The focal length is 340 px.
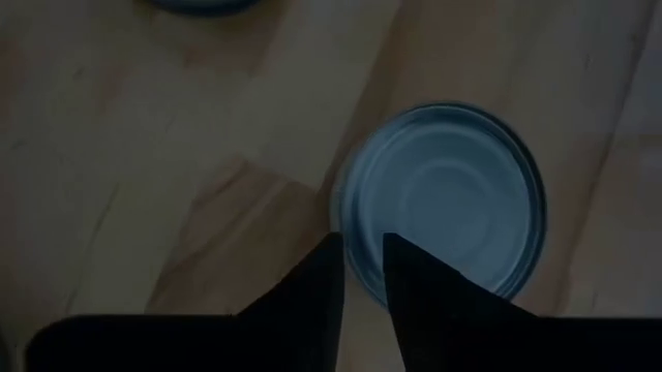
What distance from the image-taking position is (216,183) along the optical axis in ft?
0.458

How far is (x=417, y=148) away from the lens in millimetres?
124

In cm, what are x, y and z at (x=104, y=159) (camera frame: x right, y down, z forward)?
(-9.0, -1.1, 13.2)

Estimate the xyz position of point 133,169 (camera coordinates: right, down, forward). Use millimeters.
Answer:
(-80, -7, 134)

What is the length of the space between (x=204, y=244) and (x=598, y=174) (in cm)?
20.4

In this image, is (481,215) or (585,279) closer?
(481,215)

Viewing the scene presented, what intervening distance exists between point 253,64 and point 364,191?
0.247 ft

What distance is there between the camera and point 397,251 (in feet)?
0.309

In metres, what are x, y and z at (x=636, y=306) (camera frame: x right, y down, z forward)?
(0.166, 0.065, 0.181)

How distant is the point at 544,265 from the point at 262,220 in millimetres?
144

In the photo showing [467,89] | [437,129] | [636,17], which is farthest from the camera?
[636,17]

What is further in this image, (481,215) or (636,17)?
(636,17)

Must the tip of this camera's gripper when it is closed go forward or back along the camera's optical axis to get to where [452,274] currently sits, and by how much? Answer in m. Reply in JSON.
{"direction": "back", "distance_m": 0.034}

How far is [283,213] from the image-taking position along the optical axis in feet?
0.475

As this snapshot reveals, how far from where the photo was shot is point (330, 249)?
90 mm

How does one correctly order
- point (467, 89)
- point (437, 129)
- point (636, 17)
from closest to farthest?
point (437, 129) → point (467, 89) → point (636, 17)

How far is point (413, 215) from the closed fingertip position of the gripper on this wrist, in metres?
0.027

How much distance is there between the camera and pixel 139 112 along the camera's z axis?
0.135m

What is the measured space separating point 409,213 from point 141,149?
0.109 metres

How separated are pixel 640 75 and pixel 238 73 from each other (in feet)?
0.727

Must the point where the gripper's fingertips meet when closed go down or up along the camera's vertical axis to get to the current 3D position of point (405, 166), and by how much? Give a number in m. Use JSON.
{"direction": "up", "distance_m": 0.026}

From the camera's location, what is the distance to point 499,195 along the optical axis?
13.0 cm

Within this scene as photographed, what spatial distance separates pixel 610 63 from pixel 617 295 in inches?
5.03

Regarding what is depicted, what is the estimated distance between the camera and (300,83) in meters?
0.149

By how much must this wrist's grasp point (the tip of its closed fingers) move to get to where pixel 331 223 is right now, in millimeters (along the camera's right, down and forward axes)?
(-11, -3, 40)

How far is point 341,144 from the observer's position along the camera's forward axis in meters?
0.152
